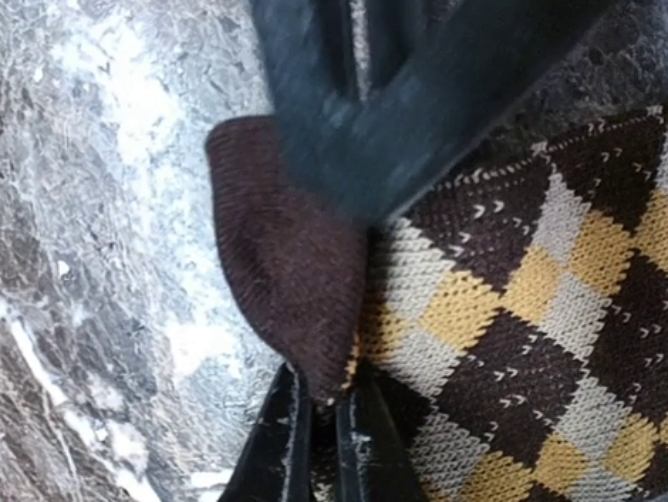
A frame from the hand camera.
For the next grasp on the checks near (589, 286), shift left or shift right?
right
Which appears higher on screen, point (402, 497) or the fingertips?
the fingertips
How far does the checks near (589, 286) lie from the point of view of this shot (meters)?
0.078 m
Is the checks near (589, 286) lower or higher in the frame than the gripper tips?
higher
